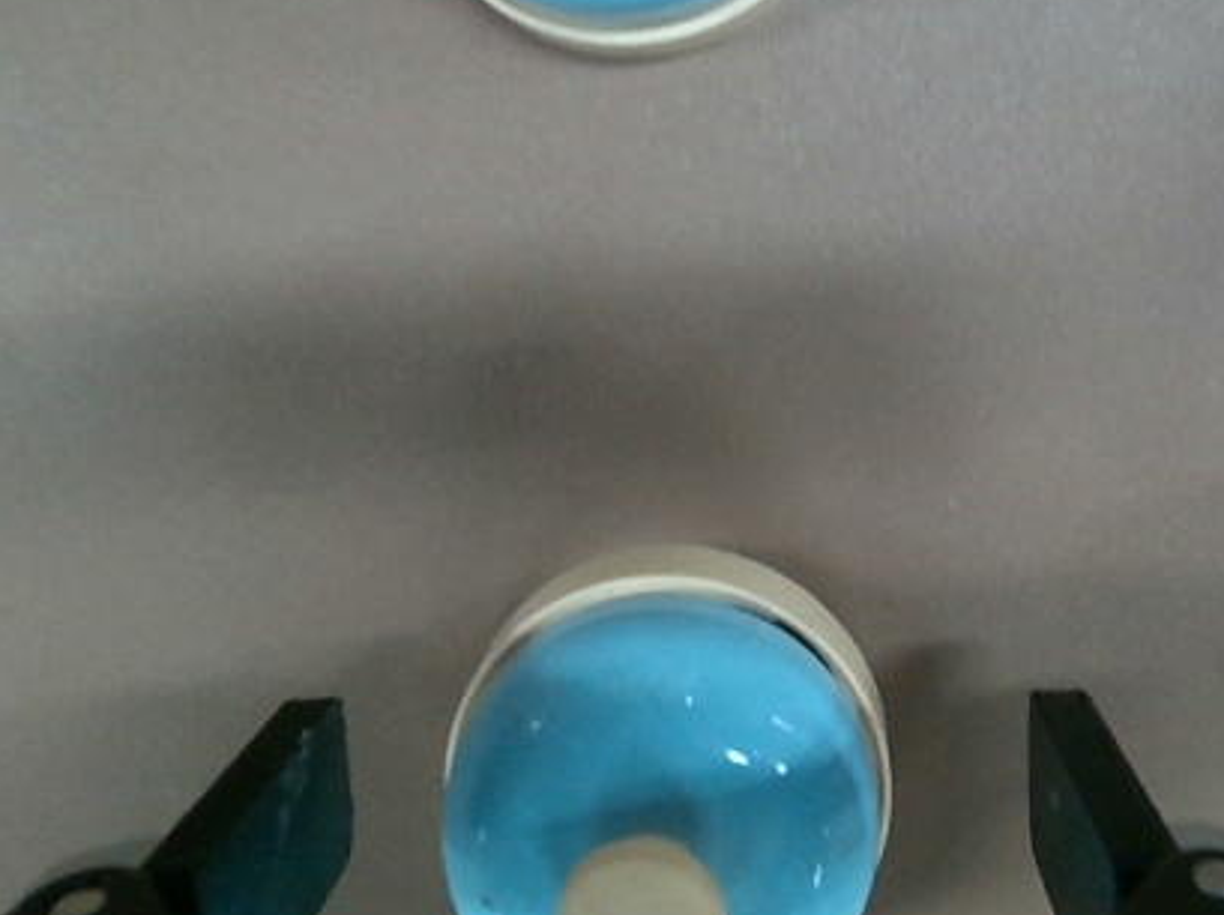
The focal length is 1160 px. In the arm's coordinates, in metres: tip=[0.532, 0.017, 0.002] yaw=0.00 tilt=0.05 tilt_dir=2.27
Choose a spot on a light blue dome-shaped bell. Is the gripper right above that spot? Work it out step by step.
Light blue dome-shaped bell: pixel (668, 796)
Going straight down, the gripper lands at: (687, 715)
Gap right in the image ≈ 0.000 m
Gap up in the image ≈ 0.000 m
Image right, in the arm's axes = (cos(yaw), sin(yaw)) = (cos(0.00), sin(0.00)) = (1.000, 0.000)
Image up, in the arm's axes = (-sin(yaw), cos(yaw)) = (0.000, 1.000)
Move = gap right × image right + gap up × image up = 0.000 × (1.000, 0.000) + 0.000 × (0.000, 1.000) = (0.000, 0.000) m
Goal = tip + move = (0.532, 0.017) + (0.000, 0.000) = (0.532, 0.017) m
Distance to move = √(0.000² + 0.000²) = 0.000 m
Lined up (within 0.02 m)? 0.000 < 0.02, so yes
